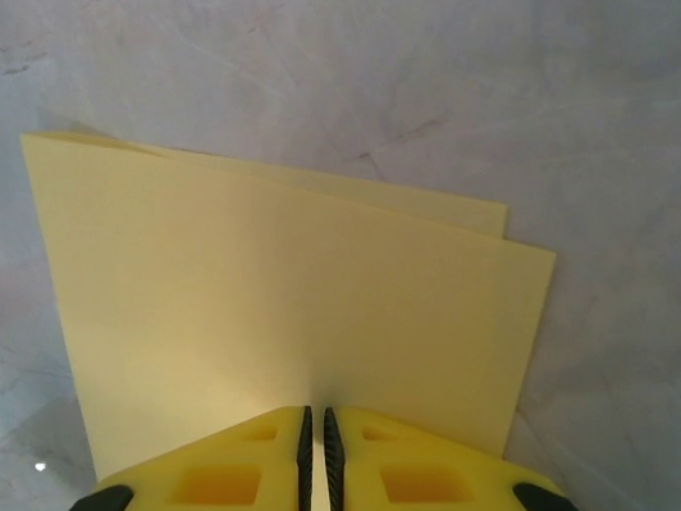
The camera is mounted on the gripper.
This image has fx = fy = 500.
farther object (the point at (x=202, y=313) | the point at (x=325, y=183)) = The point at (x=202, y=313).
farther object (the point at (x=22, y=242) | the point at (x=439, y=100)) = The point at (x=22, y=242).
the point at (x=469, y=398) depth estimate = 7.6 centimeters.
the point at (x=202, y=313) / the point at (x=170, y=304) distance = 0.9 centimeters.
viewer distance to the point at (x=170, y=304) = 10.1 centimeters.
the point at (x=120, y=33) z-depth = 8.1 centimeters.
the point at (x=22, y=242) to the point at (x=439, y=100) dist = 11.6 centimeters.
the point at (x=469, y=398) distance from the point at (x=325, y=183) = 3.8 centimeters.
